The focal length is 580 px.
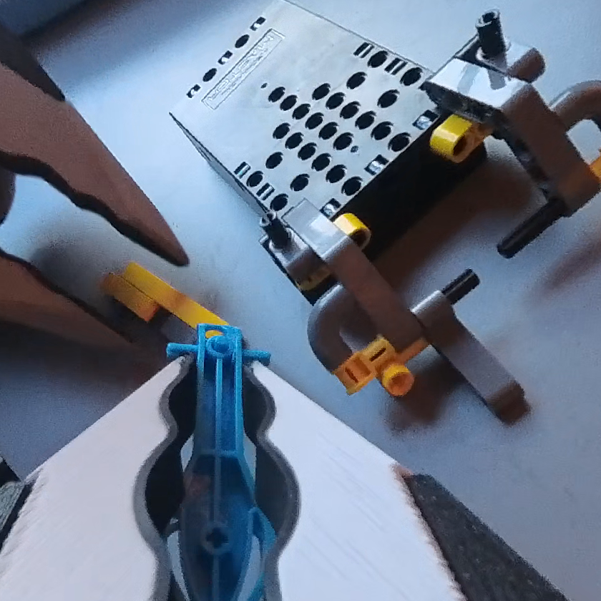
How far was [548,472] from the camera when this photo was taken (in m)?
0.13

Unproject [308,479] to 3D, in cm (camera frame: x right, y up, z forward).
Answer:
(0.1, -3.0, 9.2)

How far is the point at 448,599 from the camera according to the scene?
7.1 cm

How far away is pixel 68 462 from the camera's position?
9.1 cm

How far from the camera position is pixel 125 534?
0.08m

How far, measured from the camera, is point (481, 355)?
5.63 inches

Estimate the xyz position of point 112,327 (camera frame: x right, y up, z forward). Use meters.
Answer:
(-0.067, -0.010, 0.199)

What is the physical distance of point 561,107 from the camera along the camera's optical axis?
0.15m

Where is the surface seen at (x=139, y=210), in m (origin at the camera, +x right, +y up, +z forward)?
(-0.055, 0.028, 0.198)

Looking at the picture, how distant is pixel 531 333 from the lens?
0.15 m

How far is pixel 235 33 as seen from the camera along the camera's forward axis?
0.963ft

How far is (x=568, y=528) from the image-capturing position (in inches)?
4.84
